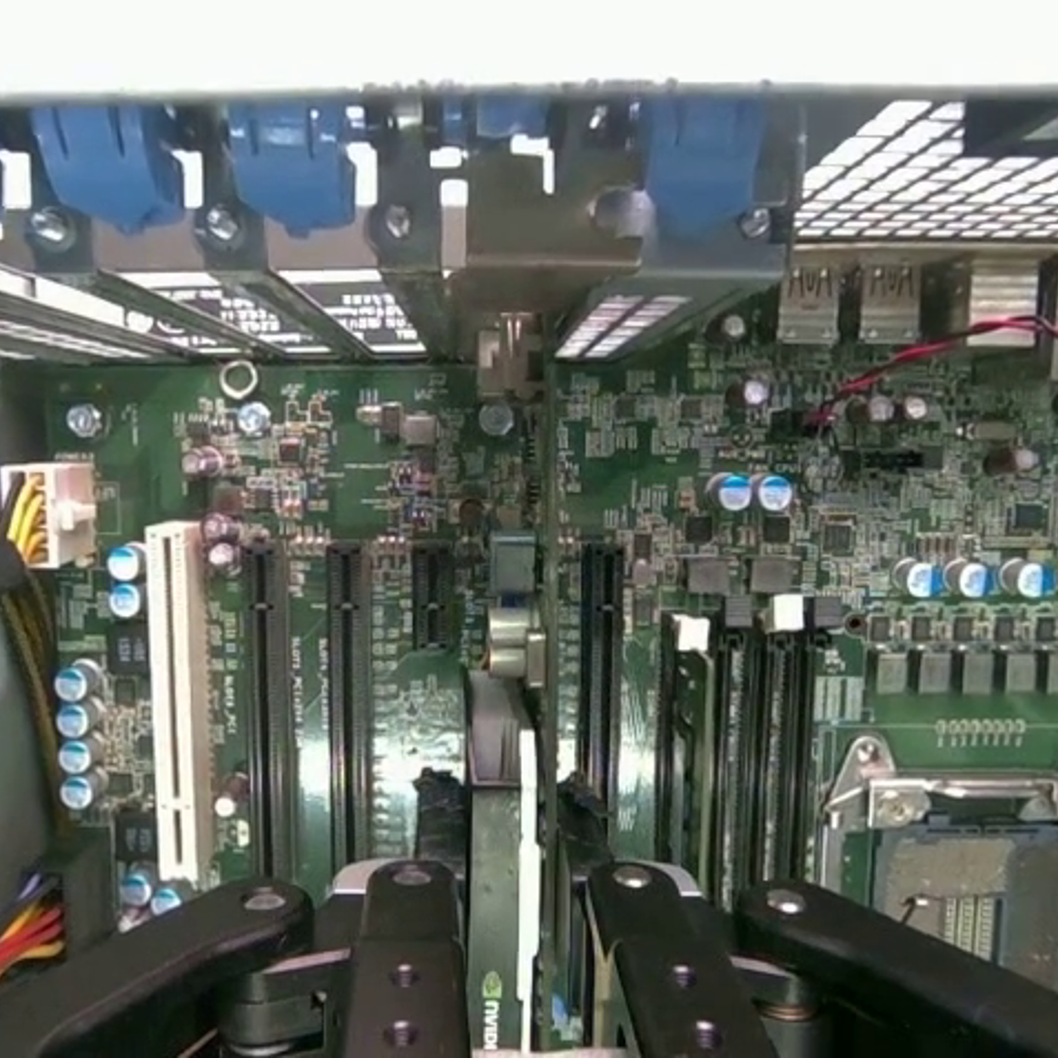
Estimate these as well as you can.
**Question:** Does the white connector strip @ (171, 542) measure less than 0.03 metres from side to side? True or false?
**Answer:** true

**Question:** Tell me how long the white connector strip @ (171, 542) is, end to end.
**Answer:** 0.087 metres

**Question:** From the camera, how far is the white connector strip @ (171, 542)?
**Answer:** 0.202 metres

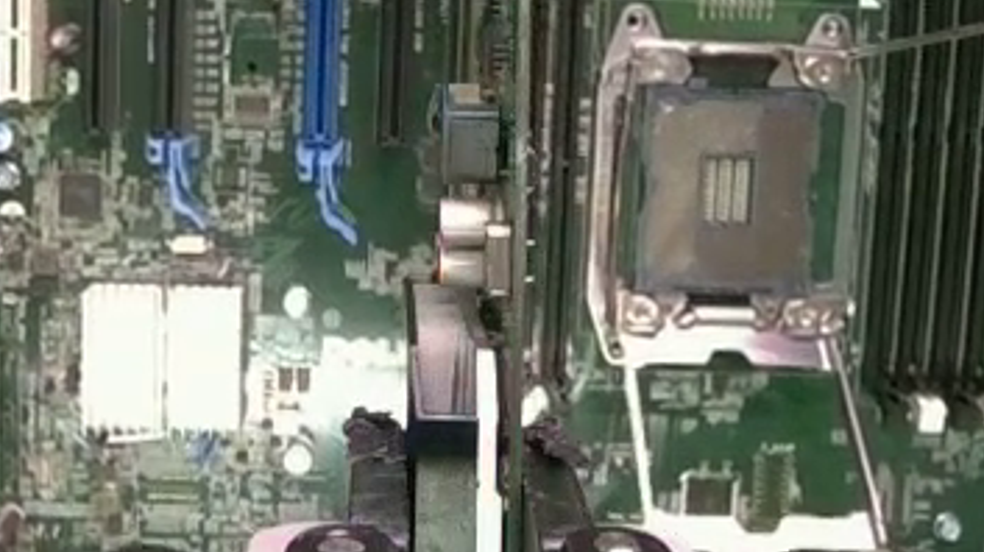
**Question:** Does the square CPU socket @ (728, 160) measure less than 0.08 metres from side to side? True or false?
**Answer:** true

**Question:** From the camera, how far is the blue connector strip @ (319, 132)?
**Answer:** 0.300 metres

